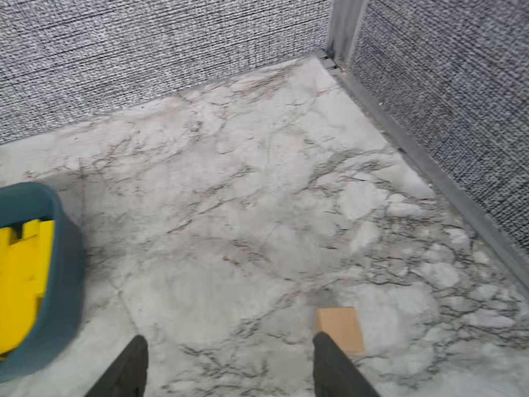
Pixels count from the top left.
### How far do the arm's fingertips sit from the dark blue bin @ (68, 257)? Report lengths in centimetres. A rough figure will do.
21

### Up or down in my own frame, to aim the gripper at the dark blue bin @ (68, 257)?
down

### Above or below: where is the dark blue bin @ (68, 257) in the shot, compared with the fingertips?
above

